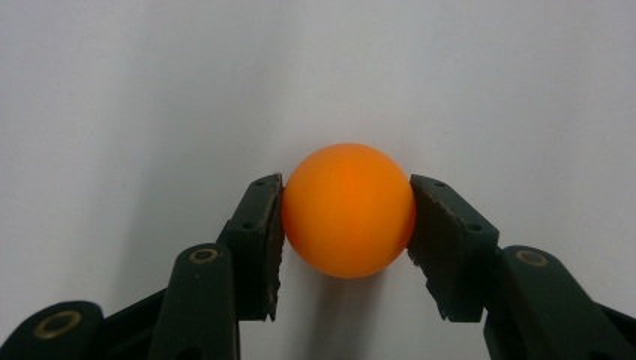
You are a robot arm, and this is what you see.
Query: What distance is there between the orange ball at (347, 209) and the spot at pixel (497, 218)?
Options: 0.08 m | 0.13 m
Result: 0.08 m
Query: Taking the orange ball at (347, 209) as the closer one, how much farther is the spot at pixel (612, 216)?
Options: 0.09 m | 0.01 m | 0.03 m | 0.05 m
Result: 0.05 m
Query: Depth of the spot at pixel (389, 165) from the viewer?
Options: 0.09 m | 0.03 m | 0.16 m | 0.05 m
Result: 0.09 m
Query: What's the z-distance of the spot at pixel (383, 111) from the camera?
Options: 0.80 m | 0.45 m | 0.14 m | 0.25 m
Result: 0.14 m
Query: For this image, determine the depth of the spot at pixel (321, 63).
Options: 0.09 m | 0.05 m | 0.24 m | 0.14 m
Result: 0.14 m
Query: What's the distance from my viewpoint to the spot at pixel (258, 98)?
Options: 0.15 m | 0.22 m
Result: 0.15 m
